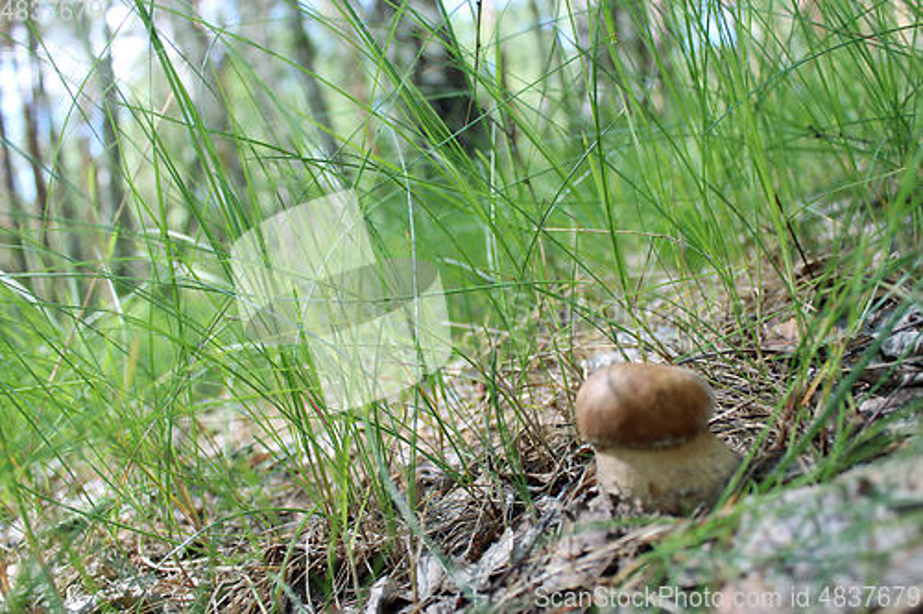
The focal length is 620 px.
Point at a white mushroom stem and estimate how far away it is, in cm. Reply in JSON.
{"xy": [667, 474], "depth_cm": 26.4}
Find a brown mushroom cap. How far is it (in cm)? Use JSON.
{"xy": [643, 406], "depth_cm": 25.5}
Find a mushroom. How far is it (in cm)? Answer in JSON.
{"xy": [654, 437], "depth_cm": 25.8}
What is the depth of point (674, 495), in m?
0.26
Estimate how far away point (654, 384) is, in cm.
25.7
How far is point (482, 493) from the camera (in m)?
0.35
